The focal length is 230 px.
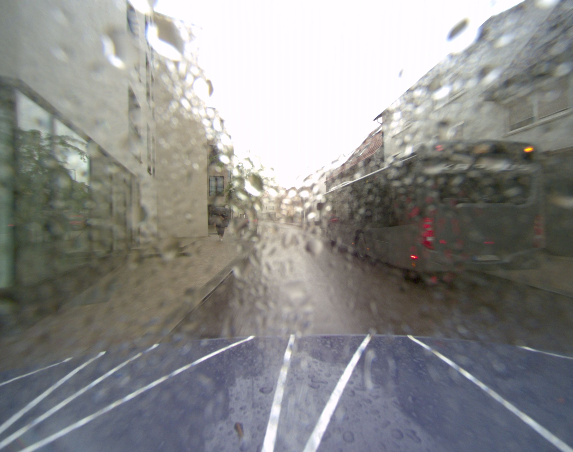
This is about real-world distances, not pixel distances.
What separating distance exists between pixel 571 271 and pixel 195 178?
53.9 feet

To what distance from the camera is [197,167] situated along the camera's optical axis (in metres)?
14.7

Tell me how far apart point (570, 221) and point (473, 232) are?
211 inches

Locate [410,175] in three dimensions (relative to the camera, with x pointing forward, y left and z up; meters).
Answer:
(4.85, -2.70, 1.09)

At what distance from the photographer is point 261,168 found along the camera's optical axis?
17.8 meters

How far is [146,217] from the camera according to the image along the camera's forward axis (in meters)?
11.2

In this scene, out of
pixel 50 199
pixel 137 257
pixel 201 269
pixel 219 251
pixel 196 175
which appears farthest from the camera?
pixel 196 175

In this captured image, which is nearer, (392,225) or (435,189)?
(435,189)

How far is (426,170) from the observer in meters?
4.23

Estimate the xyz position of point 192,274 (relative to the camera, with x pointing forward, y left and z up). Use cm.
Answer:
(670, 270, -138)

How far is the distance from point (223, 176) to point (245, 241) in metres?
15.5

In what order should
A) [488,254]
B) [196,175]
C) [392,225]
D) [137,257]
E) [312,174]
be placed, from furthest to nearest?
1. [312,174]
2. [196,175]
3. [137,257]
4. [392,225]
5. [488,254]

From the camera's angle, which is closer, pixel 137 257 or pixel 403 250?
pixel 403 250

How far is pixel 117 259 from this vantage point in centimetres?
746

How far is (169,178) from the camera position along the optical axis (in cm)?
1409

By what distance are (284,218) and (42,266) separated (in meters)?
64.6

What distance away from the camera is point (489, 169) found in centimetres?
424

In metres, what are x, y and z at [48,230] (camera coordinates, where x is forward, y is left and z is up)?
(3.72, 3.74, -0.06)

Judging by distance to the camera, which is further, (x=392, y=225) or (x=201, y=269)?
(x=201, y=269)

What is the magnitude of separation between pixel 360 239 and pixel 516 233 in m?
3.83

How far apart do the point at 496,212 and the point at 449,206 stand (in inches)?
40.4

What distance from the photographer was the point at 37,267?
13.6 ft

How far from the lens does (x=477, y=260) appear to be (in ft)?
14.1
